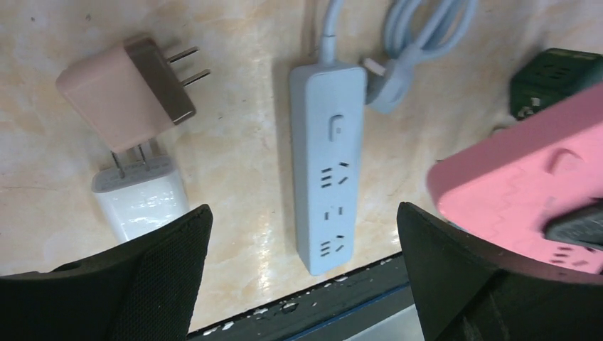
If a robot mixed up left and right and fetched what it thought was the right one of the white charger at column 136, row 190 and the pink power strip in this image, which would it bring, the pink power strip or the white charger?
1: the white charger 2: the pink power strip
1: the white charger
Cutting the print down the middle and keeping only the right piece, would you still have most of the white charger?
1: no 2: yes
1: no
